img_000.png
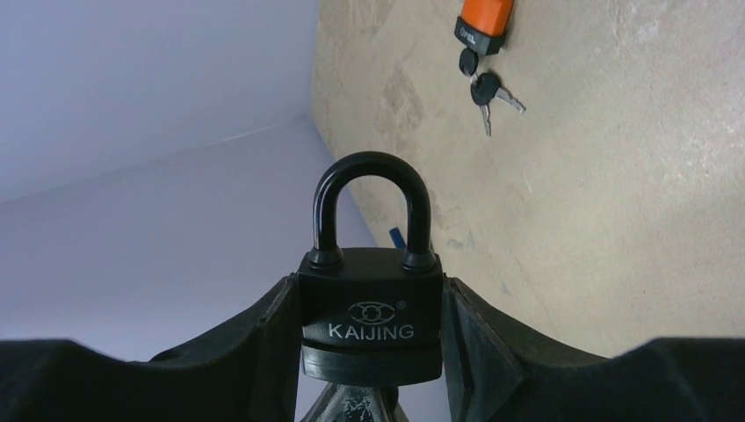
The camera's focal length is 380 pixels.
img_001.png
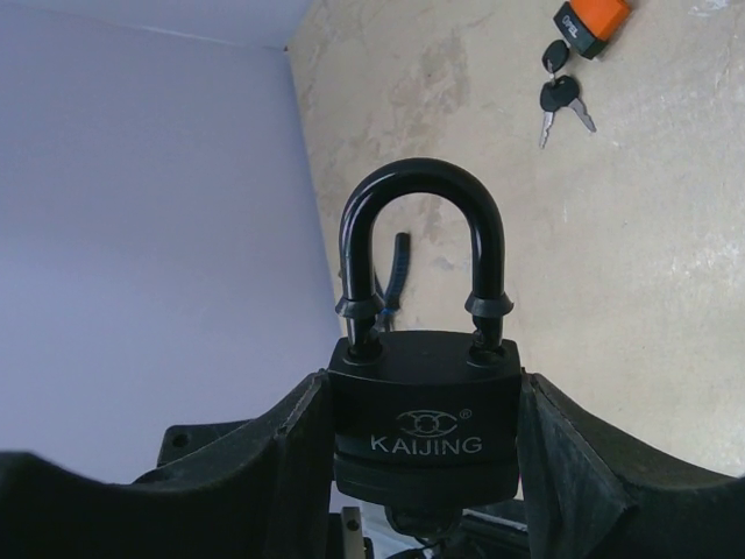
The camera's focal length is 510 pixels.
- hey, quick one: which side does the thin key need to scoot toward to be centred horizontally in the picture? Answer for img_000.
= left
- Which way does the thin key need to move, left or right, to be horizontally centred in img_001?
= left
